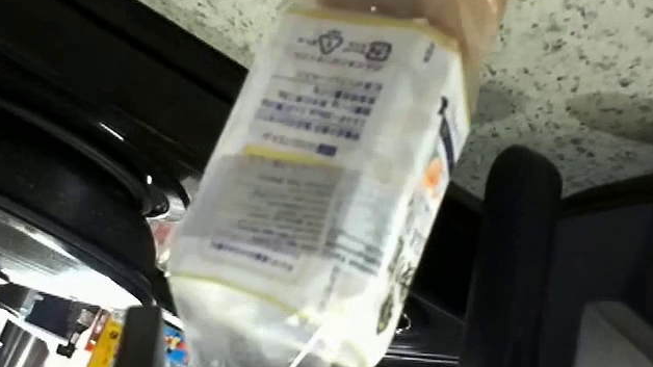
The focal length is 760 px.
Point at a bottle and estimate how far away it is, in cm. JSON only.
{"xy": [301, 235], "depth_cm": 18.8}
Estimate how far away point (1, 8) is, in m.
0.391
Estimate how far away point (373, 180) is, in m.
0.192
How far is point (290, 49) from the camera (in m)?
0.212
